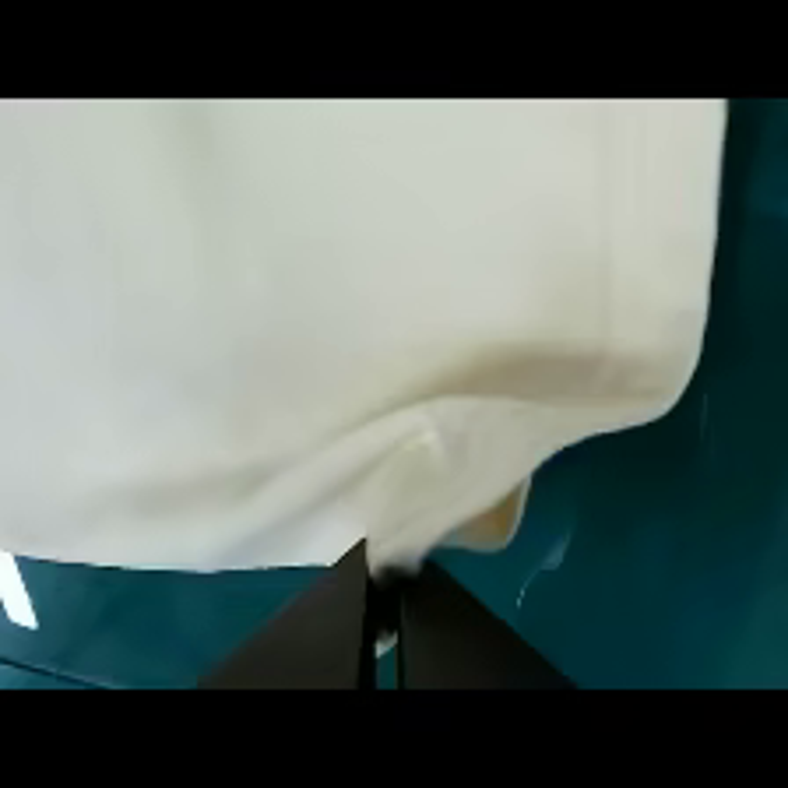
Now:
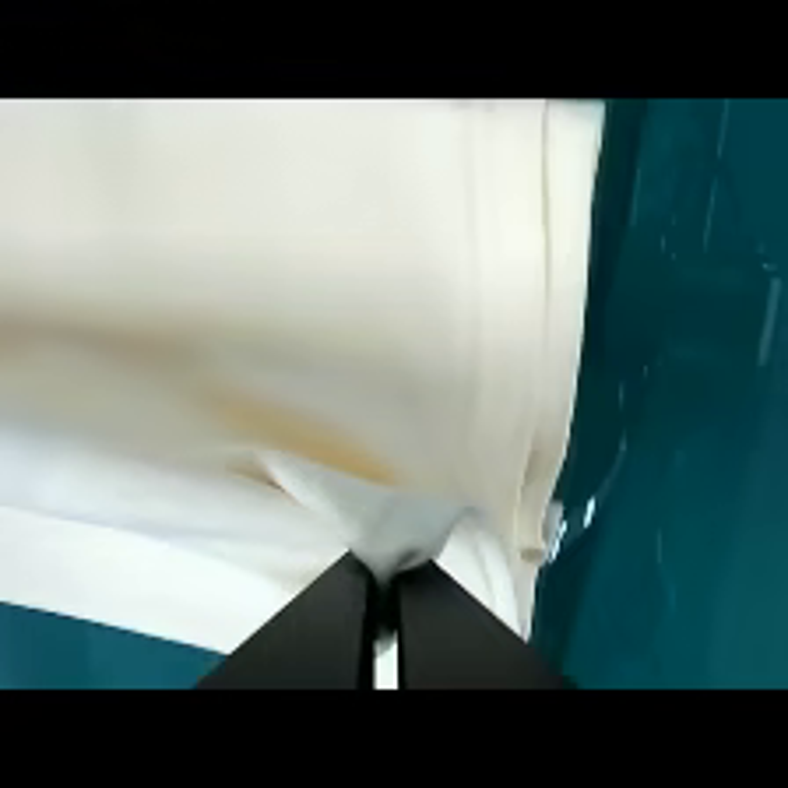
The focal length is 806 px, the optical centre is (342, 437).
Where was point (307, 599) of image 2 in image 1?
on the gripper
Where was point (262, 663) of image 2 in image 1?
on the gripper
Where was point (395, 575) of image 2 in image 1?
on the gripper
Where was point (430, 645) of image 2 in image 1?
on the gripper
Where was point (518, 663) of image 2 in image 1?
on the gripper
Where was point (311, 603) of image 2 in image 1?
on the gripper
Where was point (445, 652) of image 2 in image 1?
on the gripper
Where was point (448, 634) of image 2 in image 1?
on the gripper
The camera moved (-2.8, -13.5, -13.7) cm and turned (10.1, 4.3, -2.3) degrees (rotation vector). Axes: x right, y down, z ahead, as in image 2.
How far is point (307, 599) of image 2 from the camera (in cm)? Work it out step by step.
In image 1: it moves with the camera, so can't triangulate
Depth by eye ~ 13.4 cm
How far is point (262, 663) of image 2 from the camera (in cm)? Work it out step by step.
In image 1: it moves with the camera, so can't triangulate
Depth by eye ~ 11.1 cm
